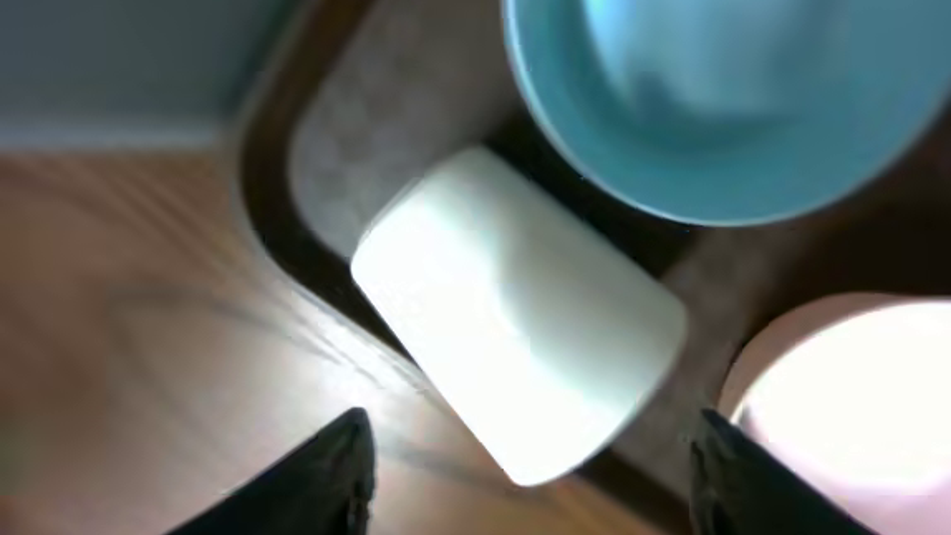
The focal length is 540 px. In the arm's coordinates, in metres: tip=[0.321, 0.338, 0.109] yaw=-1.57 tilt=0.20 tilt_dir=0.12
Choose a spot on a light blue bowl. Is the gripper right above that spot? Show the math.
Light blue bowl: pixel (716, 174)
Going straight down, the gripper lands at: (529, 368)
Offset right in the picture ≈ 0.059 m
Offset up in the picture ≈ 0.043 m
Picture right, in the arm's axes = (cos(yaw), sin(yaw)) = (cos(-1.57), sin(-1.57)) = (0.001, -1.000)
Picture up, in the arm's axes = (-sin(yaw), cos(yaw)) = (1.000, 0.001)
Move = offset right * picture right + offset up * picture up = 0.059 * (0.001, -1.000) + 0.043 * (1.000, 0.001) = (0.043, -0.059) m
Target = tip + move = (0.321, 0.338) + (0.043, -0.059) = (0.364, 0.279) m
Length of the move = sqrt(0.043^2 + (-0.059)^2) = 0.073 m
Lined up (within 0.02 m)? 0.073 >= 0.02, so no
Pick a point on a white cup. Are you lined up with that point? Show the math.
White cup: pixel (554, 378)
Going straight down, the gripper lands at: (529, 368)
Offset right in the picture ≈ 0.006 m
Offset up in the picture ≈ -0.002 m
Picture right, in the arm's axes = (cos(yaw), sin(yaw)) = (cos(-1.57), sin(-1.57)) = (0.001, -1.000)
Picture up, in the arm's axes = (-sin(yaw), cos(yaw)) = (1.000, 0.001)
Move = offset right * picture right + offset up * picture up = 0.006 * (0.001, -1.000) + (-0.002) * (1.000, 0.001) = (-0.002, -0.006) m
Target = tip + move = (0.321, 0.338) + (-0.002, -0.006) = (0.319, 0.332) m
Length of the move = sqrt((-0.002)^2 + (-0.006)^2) = 0.006 m
Lined up (within 0.02 m)? 0.006 < 0.02, so yes
